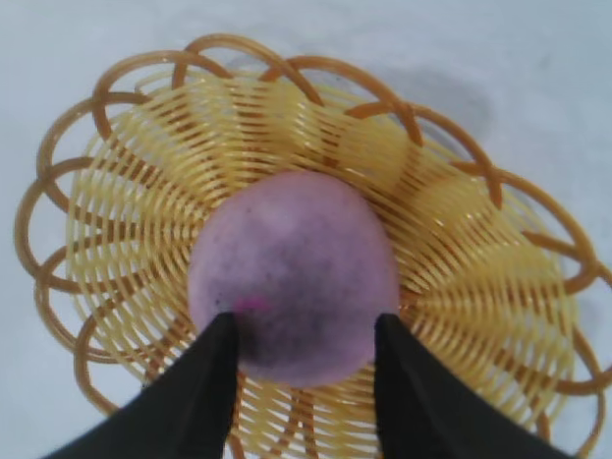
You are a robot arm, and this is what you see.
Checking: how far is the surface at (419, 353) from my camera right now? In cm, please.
10.0 cm
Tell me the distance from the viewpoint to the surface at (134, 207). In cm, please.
16.0 cm
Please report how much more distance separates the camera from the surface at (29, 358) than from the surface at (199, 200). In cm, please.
3.2 cm
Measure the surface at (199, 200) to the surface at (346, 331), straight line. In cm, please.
6.9 cm
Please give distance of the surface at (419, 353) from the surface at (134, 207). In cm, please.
10.2 cm
